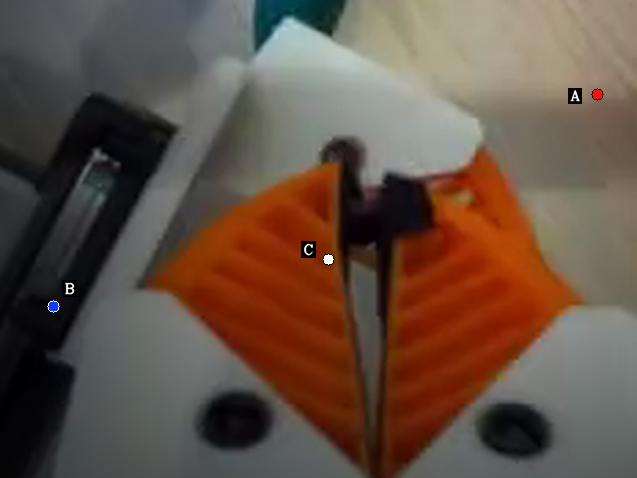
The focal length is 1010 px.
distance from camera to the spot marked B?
0.204 metres.
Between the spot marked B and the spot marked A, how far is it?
0.252 metres.
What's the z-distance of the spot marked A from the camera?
0.385 metres.
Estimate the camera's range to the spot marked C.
0.176 metres.
